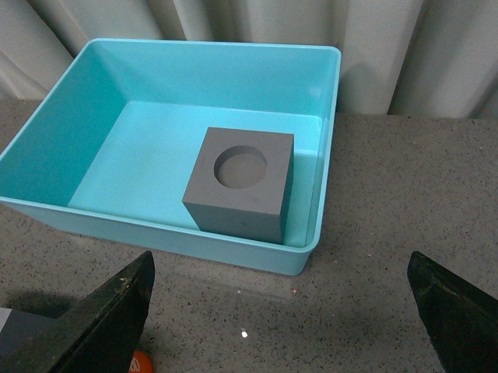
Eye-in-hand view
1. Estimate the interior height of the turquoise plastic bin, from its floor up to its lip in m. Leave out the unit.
0.100
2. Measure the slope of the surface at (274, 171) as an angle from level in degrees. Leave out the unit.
0
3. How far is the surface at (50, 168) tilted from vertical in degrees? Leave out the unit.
3
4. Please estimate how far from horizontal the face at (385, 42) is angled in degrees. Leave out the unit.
86
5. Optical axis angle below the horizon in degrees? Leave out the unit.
57
